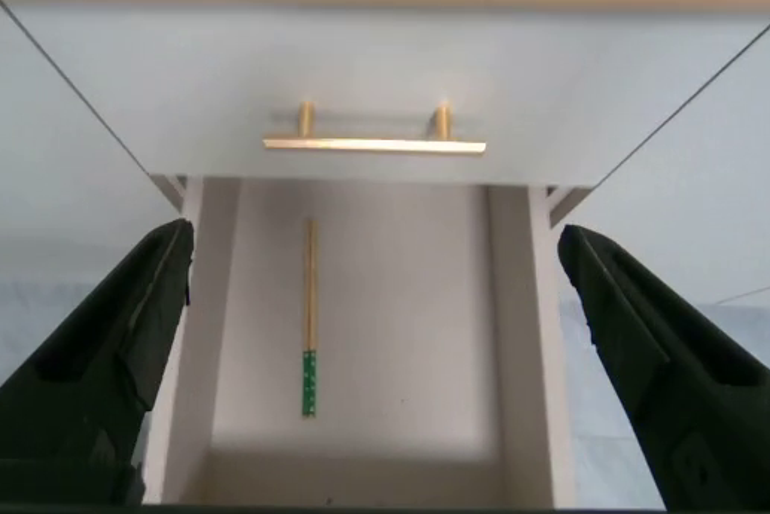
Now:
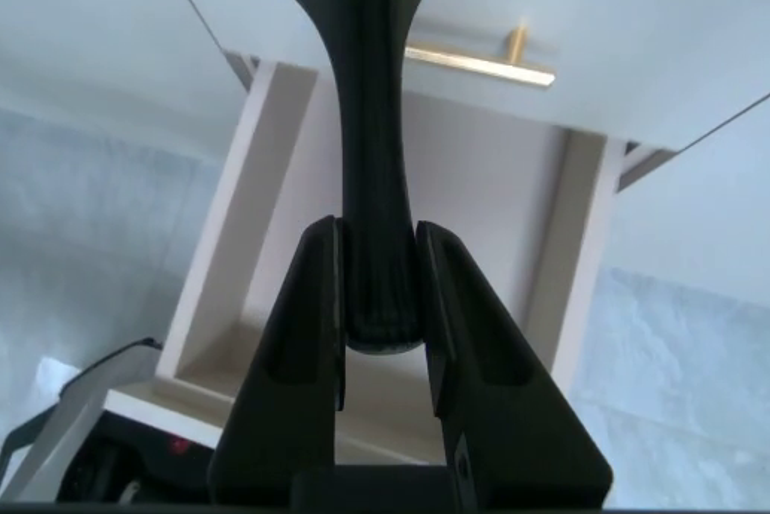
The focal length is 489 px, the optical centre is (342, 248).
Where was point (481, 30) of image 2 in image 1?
[409, 114]
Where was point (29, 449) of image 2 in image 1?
out of view
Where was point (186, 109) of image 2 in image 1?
[109, 237]
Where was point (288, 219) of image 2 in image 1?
[242, 329]
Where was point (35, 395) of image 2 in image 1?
out of view
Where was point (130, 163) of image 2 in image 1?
[45, 304]
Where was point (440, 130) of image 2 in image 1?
[371, 210]
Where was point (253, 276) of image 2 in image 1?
[214, 398]
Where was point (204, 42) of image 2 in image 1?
[128, 168]
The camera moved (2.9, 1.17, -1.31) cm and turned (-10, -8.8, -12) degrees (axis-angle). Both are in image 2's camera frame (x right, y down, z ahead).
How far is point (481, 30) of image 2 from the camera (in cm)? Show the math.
In image 1: (409, 114)
Lens distortion: small
Corrected for the turn = (409, 114) rotated by (10, 8.8, 12) degrees = (534, 37)
Disparity in x = 534 - 481 = 53 px
Pixels from centre = 534 - 342 = 192 px
Depth = (focal length · move right - pixels from centre · move ahead) / disparity = (489 · 2.9 - 192 · (-1.31)) / 53 = (1418.1 - (-251.52)) / 53 = 1669.62 / 53 = 31.5 cm
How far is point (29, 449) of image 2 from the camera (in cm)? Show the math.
In image 1: out of view, so can't triangulate
Estimated depth ≈ 76.5 cm
